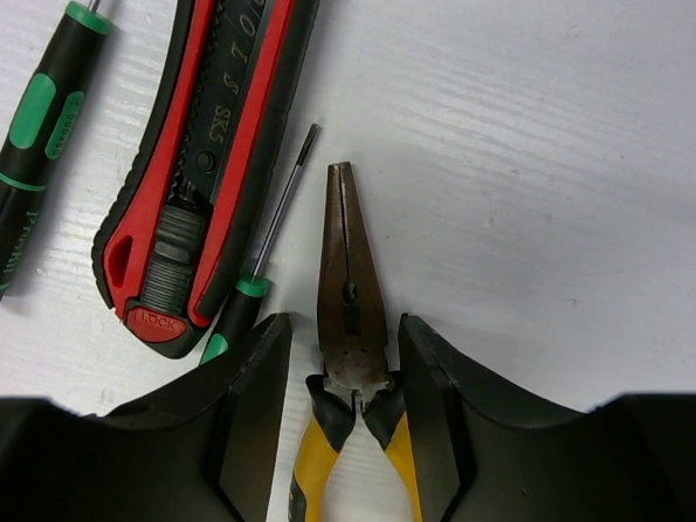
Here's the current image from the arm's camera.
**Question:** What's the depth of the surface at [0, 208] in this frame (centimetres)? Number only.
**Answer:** 12.6

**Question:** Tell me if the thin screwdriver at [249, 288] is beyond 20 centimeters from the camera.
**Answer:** no

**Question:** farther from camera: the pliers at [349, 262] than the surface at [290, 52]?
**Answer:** yes

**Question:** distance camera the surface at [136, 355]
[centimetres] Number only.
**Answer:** 15.5

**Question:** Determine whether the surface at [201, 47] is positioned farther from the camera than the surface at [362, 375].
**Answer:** no

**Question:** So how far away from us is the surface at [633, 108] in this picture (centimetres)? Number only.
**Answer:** 12.6

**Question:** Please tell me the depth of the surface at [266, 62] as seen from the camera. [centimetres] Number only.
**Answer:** 10.8

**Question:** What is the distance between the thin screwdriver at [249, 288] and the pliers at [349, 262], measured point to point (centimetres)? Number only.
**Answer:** 3.0

